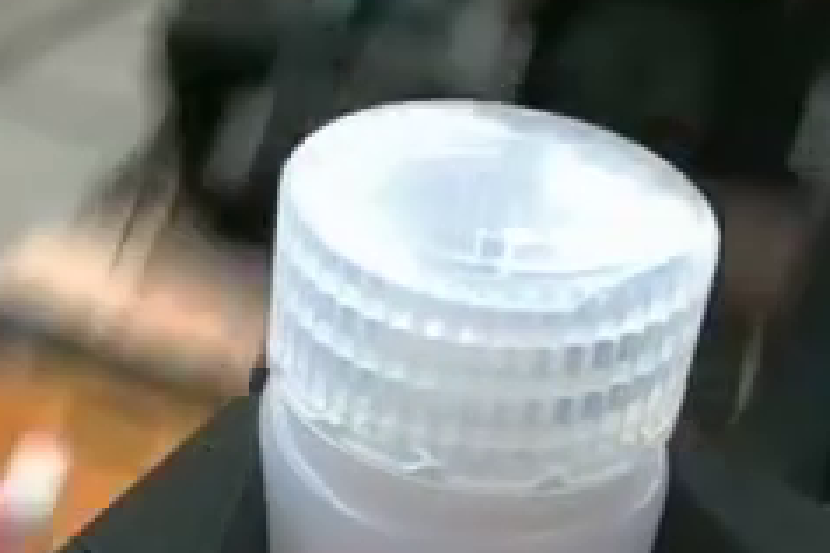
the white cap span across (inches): 1.1
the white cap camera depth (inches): 2.9
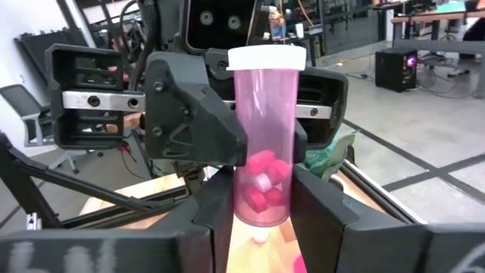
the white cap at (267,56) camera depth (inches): 3.0
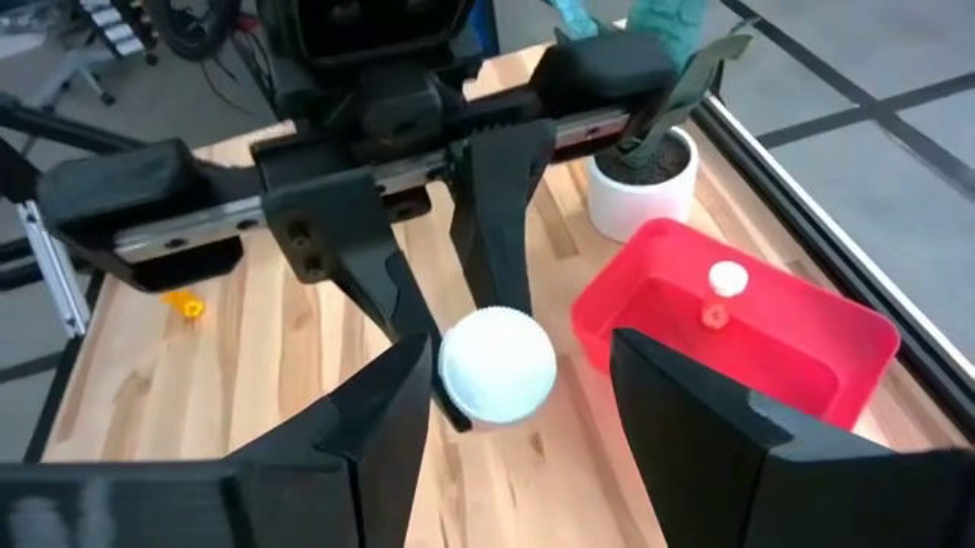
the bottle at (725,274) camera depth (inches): 14.4
